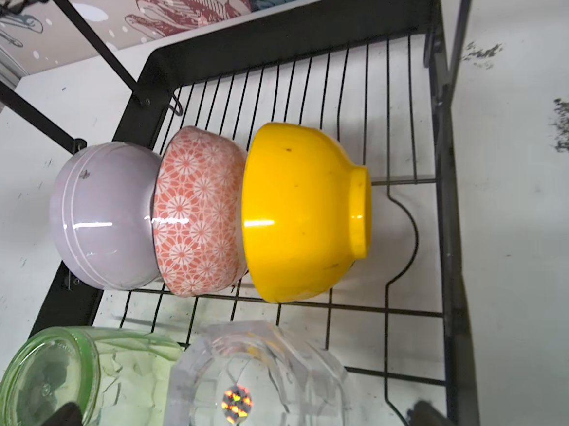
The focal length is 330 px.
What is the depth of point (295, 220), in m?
0.169
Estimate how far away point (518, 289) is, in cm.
20.6
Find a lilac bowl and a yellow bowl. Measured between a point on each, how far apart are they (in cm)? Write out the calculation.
Lilac bowl: pixel (104, 217), depth ~ 22.1 cm
Yellow bowl: pixel (302, 207), depth ~ 16.9 cm
Gap in the image plane ~ 12.4 cm
Depth gap = 22.1 - 16.9 = 5.2 cm
Total distance = sqrt(gap in the image plane**2 + depth gap**2) = sqrt(12.4**2 + 5.2**2) = 13.4 cm
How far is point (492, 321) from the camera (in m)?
0.204
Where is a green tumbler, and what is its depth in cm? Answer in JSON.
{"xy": [63, 388], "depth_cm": 17.1}
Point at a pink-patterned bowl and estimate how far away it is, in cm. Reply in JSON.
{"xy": [198, 212], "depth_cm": 19.0}
